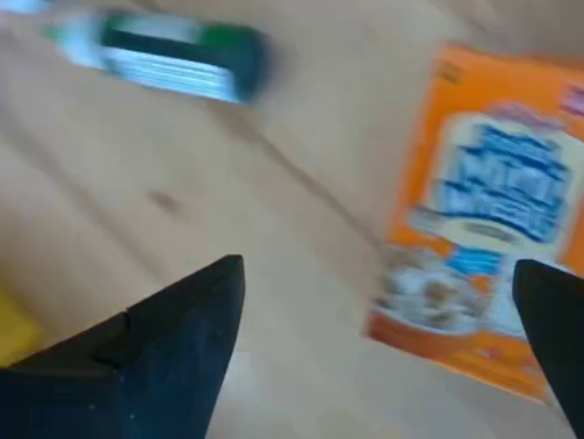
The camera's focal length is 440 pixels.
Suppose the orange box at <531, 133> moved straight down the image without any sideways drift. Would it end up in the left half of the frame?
No
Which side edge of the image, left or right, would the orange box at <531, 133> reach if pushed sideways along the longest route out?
Left
